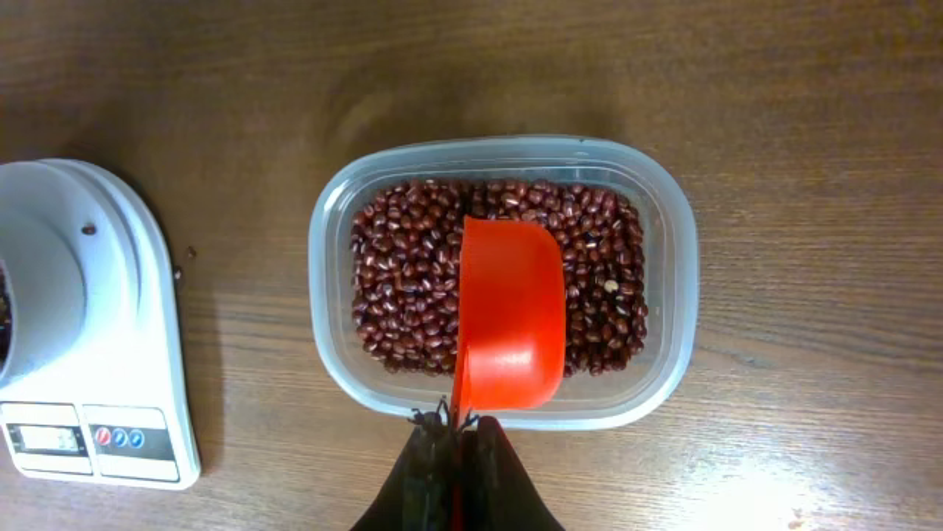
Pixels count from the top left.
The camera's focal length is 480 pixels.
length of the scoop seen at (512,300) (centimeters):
5.0
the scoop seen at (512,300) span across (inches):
1.1
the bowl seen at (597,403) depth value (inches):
7.6
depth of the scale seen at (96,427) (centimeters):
32.3
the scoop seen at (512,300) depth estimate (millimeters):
120
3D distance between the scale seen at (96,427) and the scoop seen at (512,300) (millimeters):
349
